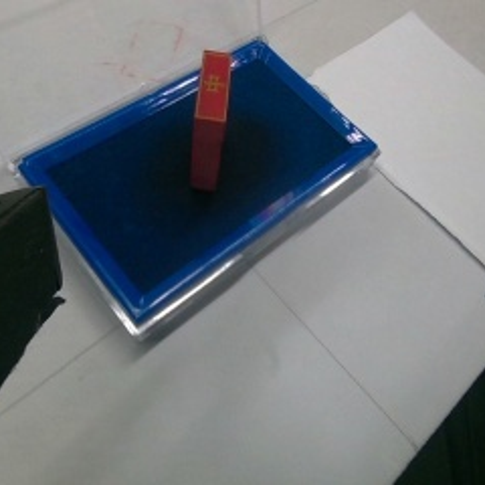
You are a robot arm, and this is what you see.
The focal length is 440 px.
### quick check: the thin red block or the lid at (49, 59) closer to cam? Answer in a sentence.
The thin red block is the nearer one.

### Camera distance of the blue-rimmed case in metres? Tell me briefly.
Around 0.168 meters.

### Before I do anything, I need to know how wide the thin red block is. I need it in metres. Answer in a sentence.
It's about 0.011 meters across.

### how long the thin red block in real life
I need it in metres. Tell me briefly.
0.050 meters, roughly.

